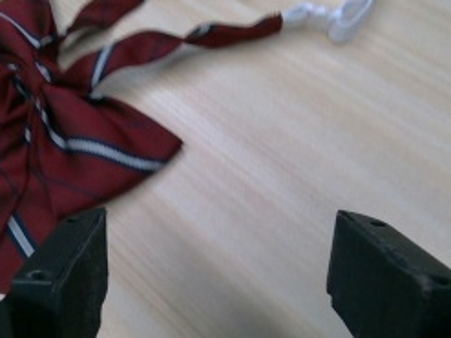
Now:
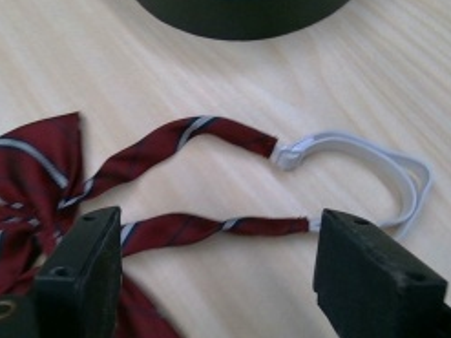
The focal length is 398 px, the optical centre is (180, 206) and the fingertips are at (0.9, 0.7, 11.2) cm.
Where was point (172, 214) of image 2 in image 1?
[146, 33]
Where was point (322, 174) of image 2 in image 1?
out of view
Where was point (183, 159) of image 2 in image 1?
[152, 5]
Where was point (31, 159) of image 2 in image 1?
[3, 20]
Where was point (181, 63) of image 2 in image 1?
out of view
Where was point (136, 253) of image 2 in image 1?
[114, 72]
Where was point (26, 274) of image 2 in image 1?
[12, 117]
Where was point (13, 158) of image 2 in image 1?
out of view
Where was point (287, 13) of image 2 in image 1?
out of view
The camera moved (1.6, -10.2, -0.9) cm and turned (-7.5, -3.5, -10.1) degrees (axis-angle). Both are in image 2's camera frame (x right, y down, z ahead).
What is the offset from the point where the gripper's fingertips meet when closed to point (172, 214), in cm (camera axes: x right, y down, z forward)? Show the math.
Match in image 1: (146, 33)
Lens distortion: small
Corrected for the turn = (146, 33) rotated by (7.5, 3.5, 10.1) degrees = (207, -34)
Parallax in y = -34 - 214 = -248 px
Pixels from centre = -34 - 206 = -240 px
Depth = (focal length × move down - pixels from centre × move ahead) / parallax = (398 × (-10.2) - (-240) × (-0.9)) / (-248) = (-4059.6 - 216) / (-248) = -4275.6 / (-248) = 17.2 cm
Right of the camera = (x - centre x) × depth / focal length = (172 - 180) × 17.2 / 398 = -0.3 cm
Down from the camera = (y - centre y) × depth / focal length = (214 - 206) × 17.2 / 398 = 0.3 cm
Offset = (right, down, depth) - fingertips = (-0.3, 0.3, 17.2) - (0.9, 0.7, 11.2) = (-1.2, -0.4, 6.0) cm
Between the fingers? no
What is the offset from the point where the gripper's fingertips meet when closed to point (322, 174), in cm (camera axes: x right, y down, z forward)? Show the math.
Match in image 1: out of view, so can't triangulate
Estimated depth ≈ 18.2 cm
Right of the camera = (x - centre x) × depth / focal length = (322 - 180) × 18.2 / 398 = 6.5 cm
Down from the camera = (y - centre y) × depth / focal length = (174 - 206) × 18.2 / 398 = -1.5 cm
Offset = (right, down, depth) - fingertips = (6.5, -1.5, 18.2) - (0.9, 0.7, 11.2) = (5.6, -2.2, 7.0) cm
Between the fingers? no
